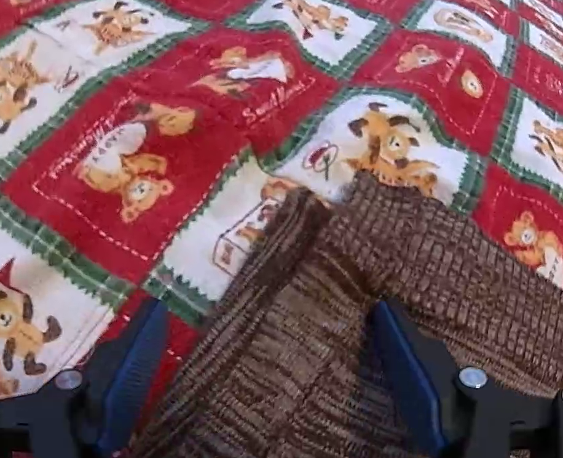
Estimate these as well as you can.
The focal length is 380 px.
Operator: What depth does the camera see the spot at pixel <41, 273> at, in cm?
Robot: 11.6 centimeters.
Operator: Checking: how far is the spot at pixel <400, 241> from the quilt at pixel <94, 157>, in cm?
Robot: 12.6 centimeters.
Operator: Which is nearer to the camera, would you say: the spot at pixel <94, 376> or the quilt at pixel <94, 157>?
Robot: The spot at pixel <94, 376>.
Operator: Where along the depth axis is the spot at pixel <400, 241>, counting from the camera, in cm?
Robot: 13.1 centimeters.
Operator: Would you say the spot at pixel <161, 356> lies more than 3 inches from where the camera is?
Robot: Yes.
